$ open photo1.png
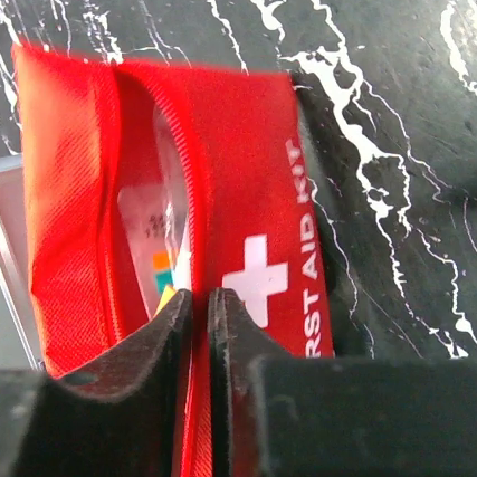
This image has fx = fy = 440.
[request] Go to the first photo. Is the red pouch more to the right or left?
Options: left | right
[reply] left
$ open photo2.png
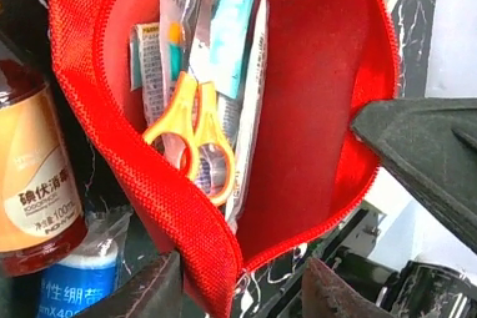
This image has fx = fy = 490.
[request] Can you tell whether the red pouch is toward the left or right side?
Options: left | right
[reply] right
